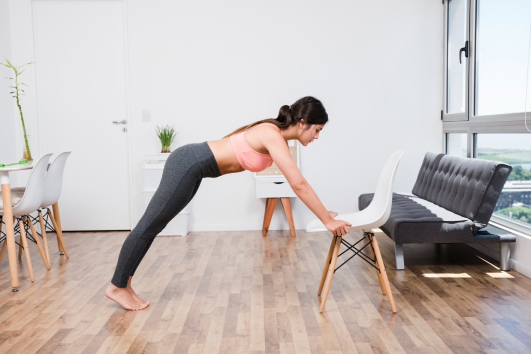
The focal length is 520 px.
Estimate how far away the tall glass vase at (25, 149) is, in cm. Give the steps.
Edges: (27, 135), (30, 160)
Physical size ≈ 18.7 cm
Apparent size = √((30 - 27)² + (160 - 135)²) = 25 px
Distance = focal length × physical size / apparent size = 520 × 18.7 / 25 = 389.0 cm
